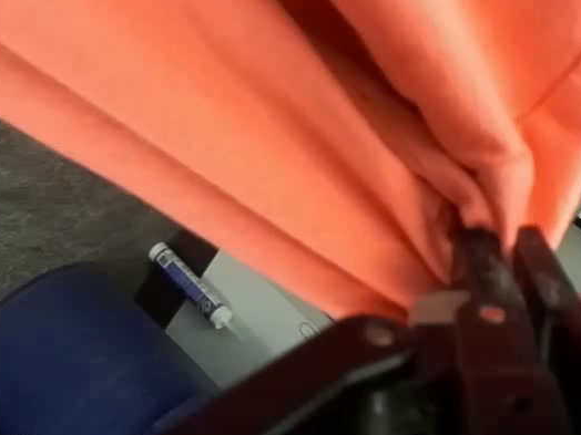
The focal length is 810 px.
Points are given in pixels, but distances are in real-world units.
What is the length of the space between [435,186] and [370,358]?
56 mm

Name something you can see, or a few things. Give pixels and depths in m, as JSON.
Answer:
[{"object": "cloth", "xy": [205, 34], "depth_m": 0.156}]

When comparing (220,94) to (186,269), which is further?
(186,269)

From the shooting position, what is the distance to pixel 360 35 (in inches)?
6.26

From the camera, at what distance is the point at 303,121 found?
159 millimetres

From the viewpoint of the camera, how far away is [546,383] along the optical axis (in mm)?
101

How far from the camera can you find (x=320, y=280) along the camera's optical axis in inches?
6.55

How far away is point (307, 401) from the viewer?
106mm

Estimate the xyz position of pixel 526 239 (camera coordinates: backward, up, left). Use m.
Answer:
(-0.155, -0.004, -0.046)

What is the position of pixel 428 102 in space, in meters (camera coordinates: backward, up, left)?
(-0.156, 0.023, -0.027)

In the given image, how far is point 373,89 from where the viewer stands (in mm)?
162

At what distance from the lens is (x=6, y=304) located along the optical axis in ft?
7.48

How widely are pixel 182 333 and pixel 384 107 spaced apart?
7.897 ft

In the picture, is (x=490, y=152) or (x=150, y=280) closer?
(x=490, y=152)

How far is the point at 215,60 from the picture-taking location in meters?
0.16

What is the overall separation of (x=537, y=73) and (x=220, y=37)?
6.5cm

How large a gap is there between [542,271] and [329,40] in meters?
0.06
